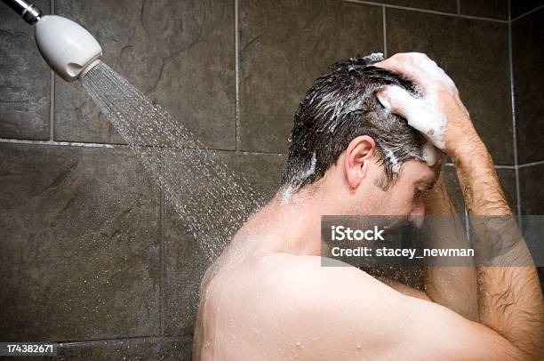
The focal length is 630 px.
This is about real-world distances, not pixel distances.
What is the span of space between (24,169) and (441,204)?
0.88m

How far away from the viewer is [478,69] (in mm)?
1885

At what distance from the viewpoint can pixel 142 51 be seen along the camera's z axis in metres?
1.50

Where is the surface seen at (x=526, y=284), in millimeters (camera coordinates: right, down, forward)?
(401, 164, 989)

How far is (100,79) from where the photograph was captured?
1.29 m

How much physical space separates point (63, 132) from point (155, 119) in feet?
0.69

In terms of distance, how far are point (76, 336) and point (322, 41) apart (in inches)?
38.1

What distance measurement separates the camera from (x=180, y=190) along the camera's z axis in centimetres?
150

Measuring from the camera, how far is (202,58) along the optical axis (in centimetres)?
155

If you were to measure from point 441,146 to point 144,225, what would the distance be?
2.39ft

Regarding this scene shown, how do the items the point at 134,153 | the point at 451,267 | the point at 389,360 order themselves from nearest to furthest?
the point at 389,360, the point at 451,267, the point at 134,153

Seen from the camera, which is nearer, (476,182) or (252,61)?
(476,182)

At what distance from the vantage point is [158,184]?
1.49m

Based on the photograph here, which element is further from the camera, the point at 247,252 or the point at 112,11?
the point at 112,11

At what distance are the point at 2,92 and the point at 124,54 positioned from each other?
0.93ft

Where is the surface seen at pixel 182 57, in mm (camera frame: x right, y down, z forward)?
(-218, -300, 1531)

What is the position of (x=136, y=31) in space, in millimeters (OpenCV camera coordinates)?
(-322, -354, 1495)

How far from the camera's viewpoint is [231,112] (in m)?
1.57

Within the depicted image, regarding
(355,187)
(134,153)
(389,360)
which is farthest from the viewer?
(134,153)

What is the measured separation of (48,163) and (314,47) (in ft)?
2.46

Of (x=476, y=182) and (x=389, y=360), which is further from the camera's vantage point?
(x=476, y=182)

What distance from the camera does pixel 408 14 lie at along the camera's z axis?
181 cm

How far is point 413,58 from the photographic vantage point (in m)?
1.11
